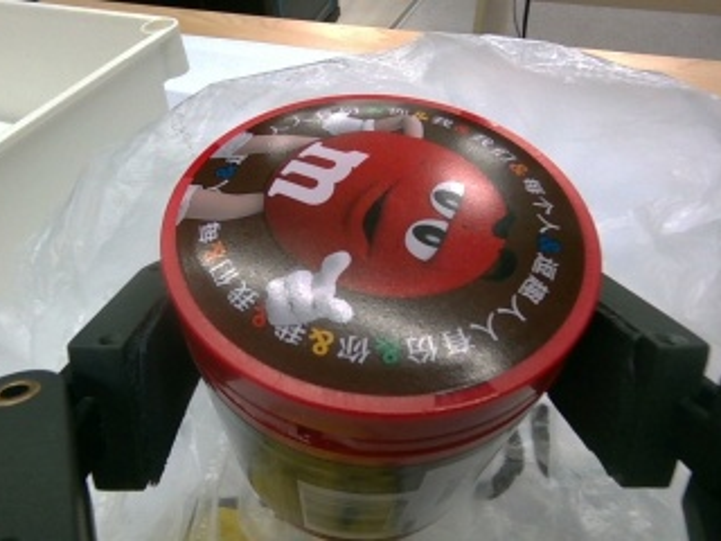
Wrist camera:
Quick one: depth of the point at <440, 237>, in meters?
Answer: 0.075 m
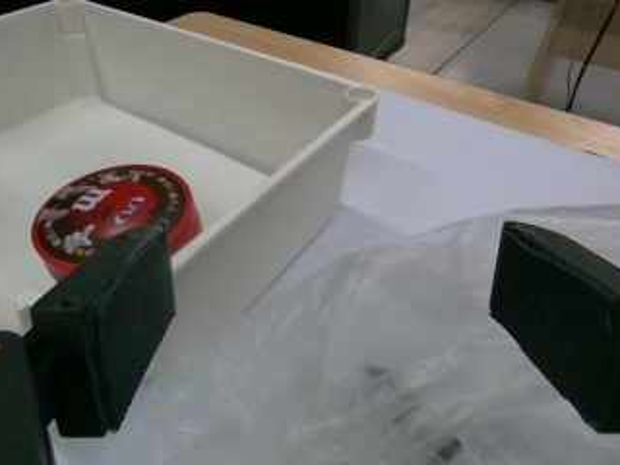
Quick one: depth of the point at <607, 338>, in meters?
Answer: 0.065 m
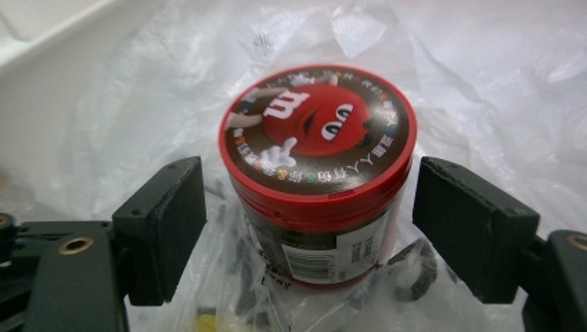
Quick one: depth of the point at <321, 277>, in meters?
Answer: 0.098 m
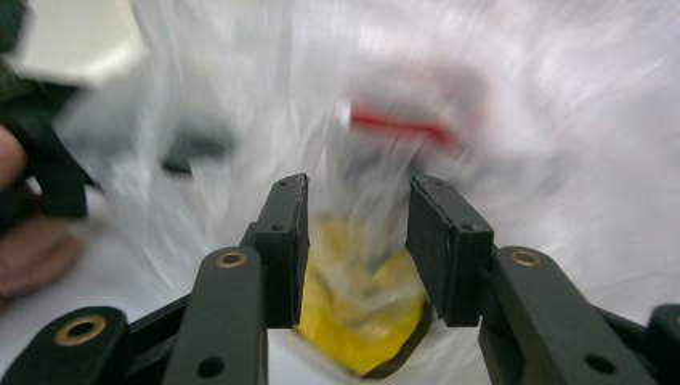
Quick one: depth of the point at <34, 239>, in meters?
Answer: 0.175 m
